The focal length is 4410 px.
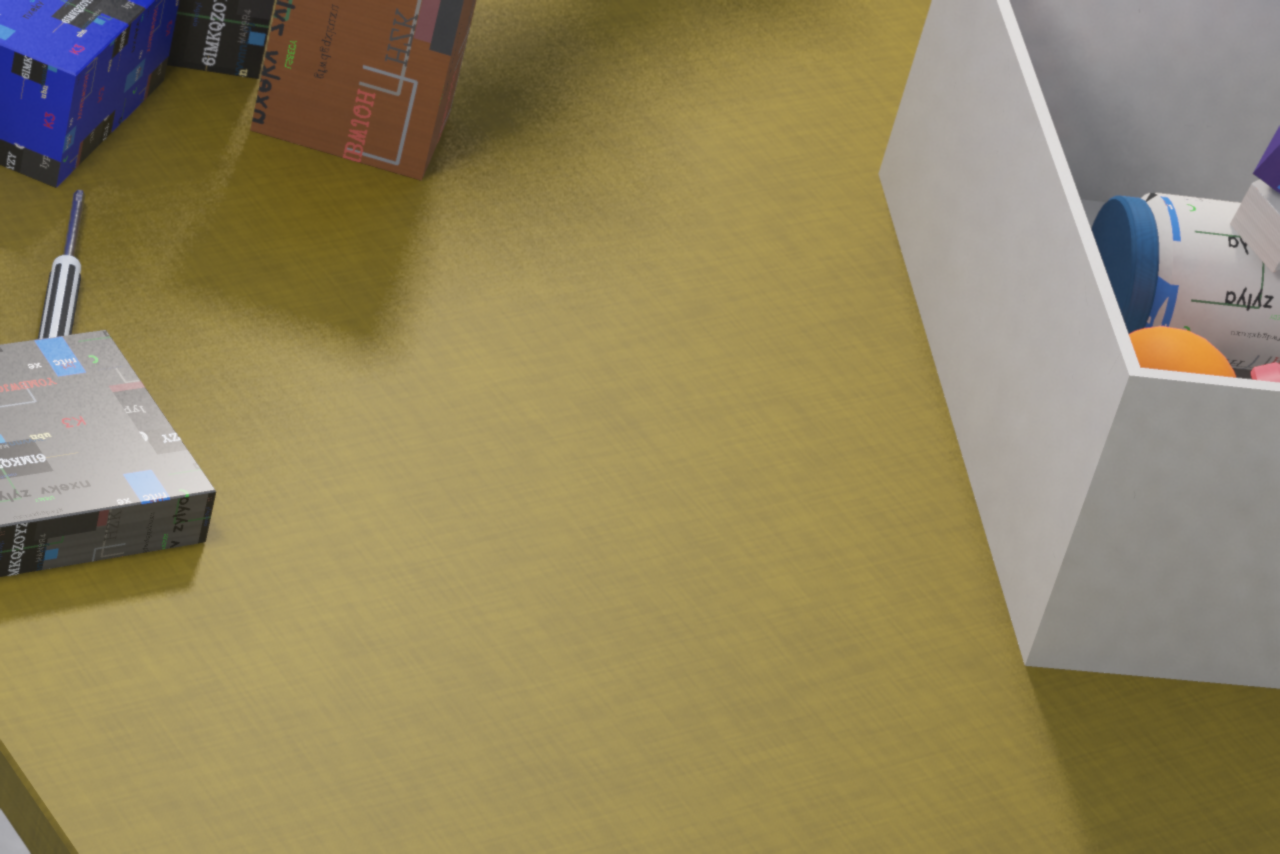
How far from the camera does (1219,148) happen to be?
7.753 ft

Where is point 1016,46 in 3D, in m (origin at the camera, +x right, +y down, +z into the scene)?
(0.183, -0.185, 2.149)

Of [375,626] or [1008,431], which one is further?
[1008,431]

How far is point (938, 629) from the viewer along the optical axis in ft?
6.719

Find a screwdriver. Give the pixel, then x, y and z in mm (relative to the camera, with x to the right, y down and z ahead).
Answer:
(64, 280), at (-272, -69, 2088)

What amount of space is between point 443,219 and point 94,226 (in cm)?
18.2

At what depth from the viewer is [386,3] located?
7.196 feet

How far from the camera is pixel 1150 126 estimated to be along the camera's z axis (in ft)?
7.704

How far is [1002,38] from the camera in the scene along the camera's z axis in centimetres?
216.7

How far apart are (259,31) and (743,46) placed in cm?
29.6

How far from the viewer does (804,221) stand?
2.299 metres

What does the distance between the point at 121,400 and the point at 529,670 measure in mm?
224

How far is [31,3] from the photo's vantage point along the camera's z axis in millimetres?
2173

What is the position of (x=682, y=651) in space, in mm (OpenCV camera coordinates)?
(19, 101, 1993)

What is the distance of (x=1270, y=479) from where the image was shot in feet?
6.529

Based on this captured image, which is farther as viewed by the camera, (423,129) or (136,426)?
(423,129)

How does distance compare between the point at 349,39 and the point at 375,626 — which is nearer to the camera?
the point at 375,626

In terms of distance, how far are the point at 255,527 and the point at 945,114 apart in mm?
462
